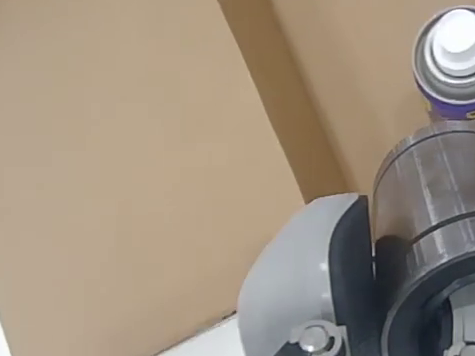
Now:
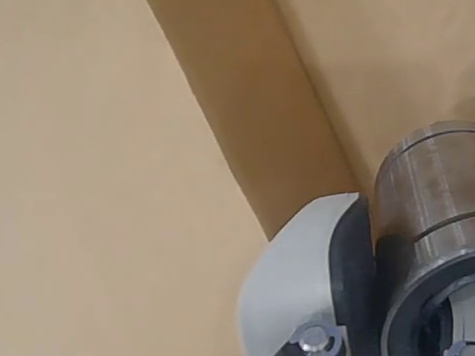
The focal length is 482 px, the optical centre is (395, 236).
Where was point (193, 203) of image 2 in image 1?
[242, 143]
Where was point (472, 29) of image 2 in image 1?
[408, 73]
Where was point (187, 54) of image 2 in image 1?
[251, 62]
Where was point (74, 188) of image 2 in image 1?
[153, 151]
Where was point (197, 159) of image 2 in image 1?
[250, 116]
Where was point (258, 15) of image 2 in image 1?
[283, 59]
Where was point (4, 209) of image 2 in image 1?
[82, 179]
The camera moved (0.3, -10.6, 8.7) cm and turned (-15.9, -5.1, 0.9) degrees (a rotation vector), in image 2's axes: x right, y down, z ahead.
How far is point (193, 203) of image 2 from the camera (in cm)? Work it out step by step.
In image 1: (242, 143)
Lens distortion: small
Corrected for the turn = (242, 143) rotated by (15.9, 5.1, -0.9) degrees = (273, -1)
Disparity in y = -1 - 203 = -204 px
Pixels from centre = -1 - 236 = -237 px
Depth = (focal length * move down - pixels from centre * move ahead) / disparity = (482 * (-10.6) - (-237) * 8.7) / (-204) = (-5109.2 - (-2061.9)) / (-204) = -3047.3 / (-204) = 14.9 cm
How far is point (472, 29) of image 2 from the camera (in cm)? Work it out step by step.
In image 1: (408, 73)
Lens distortion: small
Corrected for the turn = (408, 73) rotated by (15.9, 5.1, -0.9) degrees = (453, -99)
Disparity in y = -99 - 29 = -128 px
Pixels from centre = -99 - 236 = -335 px
Depth = (focal length * move down - pixels from centre * move ahead) / disparity = (482 * (-10.6) - (-335) * 8.7) / (-128) = (-5109.2 - (-2914.5)) / (-128) = -2194.7 / (-128) = 17.1 cm
